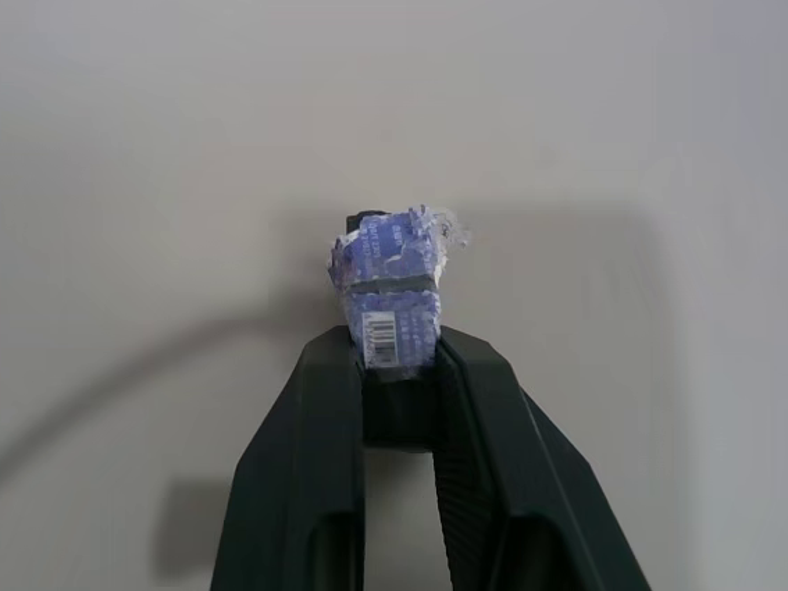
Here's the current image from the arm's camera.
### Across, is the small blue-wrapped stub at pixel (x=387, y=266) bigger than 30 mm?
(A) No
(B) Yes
A

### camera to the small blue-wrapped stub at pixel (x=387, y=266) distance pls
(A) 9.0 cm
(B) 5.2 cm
A

